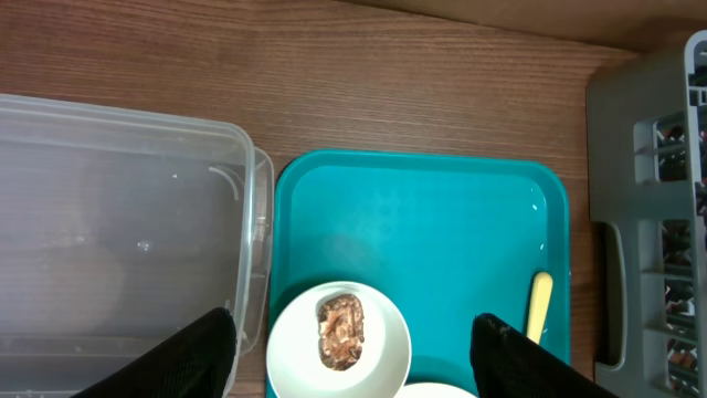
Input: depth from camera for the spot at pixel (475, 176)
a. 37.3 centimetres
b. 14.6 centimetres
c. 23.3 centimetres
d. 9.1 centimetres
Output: a.
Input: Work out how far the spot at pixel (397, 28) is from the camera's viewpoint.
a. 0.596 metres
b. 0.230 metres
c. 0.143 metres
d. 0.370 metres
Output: d.
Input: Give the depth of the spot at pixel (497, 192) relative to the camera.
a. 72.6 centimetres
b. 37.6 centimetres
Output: b.
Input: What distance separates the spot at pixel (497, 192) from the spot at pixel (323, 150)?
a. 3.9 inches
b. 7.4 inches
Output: b.
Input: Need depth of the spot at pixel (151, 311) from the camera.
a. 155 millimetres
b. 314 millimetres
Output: b.
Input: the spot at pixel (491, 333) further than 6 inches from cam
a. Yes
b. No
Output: b.
